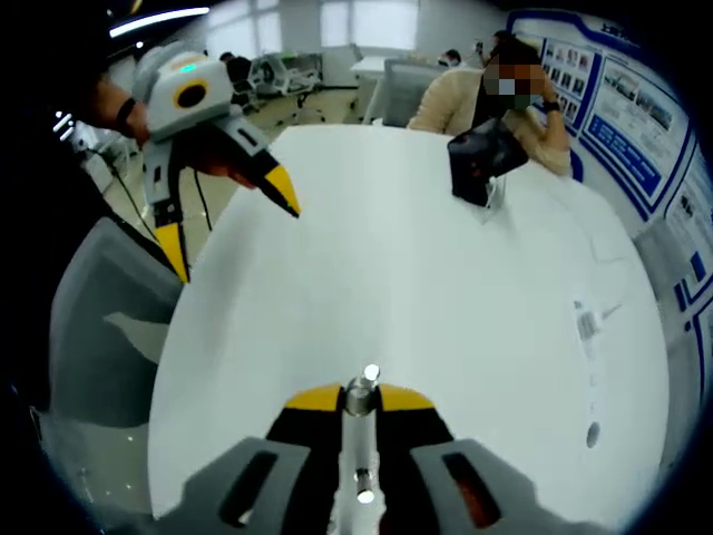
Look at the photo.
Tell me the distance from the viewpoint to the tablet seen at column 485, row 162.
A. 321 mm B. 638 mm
A
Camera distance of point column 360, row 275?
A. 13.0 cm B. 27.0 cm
B
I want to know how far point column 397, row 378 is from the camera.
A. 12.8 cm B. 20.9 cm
B
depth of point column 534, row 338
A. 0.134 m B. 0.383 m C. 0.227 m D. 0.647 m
C
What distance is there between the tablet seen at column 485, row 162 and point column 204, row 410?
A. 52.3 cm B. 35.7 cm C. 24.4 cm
A
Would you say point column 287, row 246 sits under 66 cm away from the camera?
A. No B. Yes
B
